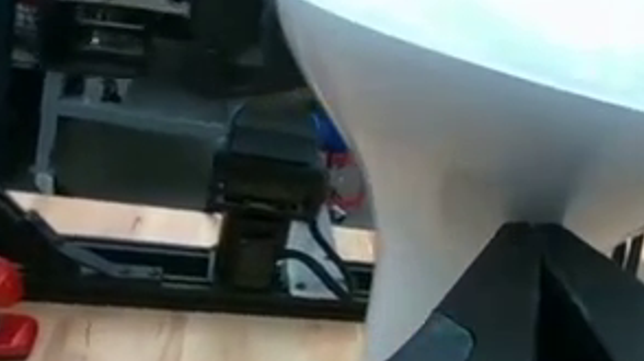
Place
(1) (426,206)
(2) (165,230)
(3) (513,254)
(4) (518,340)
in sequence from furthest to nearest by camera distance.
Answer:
(2) (165,230) > (1) (426,206) > (3) (513,254) > (4) (518,340)

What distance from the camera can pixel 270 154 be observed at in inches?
20.66

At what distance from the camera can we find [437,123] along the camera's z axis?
108 mm

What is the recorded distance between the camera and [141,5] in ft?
0.892

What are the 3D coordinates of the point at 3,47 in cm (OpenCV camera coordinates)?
(-79.8, -34.8, 198.9)

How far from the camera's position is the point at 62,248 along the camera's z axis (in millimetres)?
531

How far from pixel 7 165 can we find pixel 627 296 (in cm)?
225.3

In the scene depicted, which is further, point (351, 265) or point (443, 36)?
point (351, 265)

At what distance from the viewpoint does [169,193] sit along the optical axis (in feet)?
7.995

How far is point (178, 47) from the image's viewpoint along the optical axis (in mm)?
273

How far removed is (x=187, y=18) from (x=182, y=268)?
0.344 m

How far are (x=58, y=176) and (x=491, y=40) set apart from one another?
2.289m

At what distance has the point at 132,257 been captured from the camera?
22.89 inches

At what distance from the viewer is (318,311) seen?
565 mm

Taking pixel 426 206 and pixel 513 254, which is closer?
pixel 513 254

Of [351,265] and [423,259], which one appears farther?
[351,265]

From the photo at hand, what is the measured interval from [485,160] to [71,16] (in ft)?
0.681

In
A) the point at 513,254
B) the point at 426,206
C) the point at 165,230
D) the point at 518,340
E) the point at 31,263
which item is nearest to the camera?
the point at 518,340

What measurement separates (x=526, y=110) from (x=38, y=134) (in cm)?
224.4

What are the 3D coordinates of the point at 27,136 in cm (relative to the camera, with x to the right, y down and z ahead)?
(-81.1, -13.0, 220.3)

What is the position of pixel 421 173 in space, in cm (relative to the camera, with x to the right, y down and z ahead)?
(1.6, -0.1, 11.5)

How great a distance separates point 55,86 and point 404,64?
2197 mm

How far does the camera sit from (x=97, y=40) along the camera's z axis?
0.901 ft
